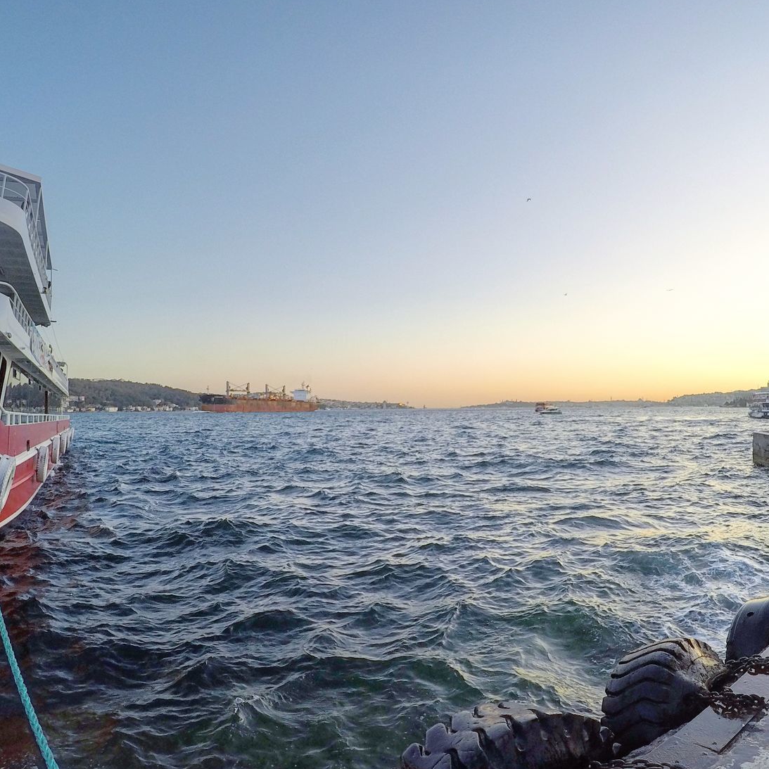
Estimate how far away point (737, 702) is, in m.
3.01
